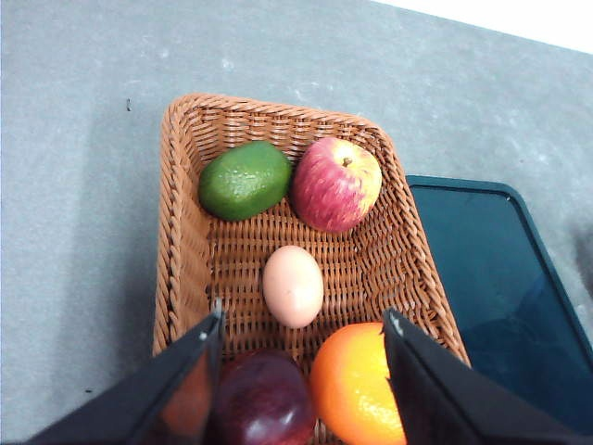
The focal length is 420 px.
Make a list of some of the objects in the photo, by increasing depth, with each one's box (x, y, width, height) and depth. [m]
1. red apple: [205, 350, 111, 95], 0.224 m
2. orange fruit: [309, 323, 97, 122], 0.246 m
3. brown egg: [263, 246, 60, 82], 0.292 m
4. green avocado: [198, 141, 94, 80], 0.310 m
5. red apple: [291, 137, 91, 96], 0.317 m
6. brown wicker basket: [154, 94, 314, 280], 0.344 m
7. dark teal tray: [408, 176, 185, 258], 0.390 m

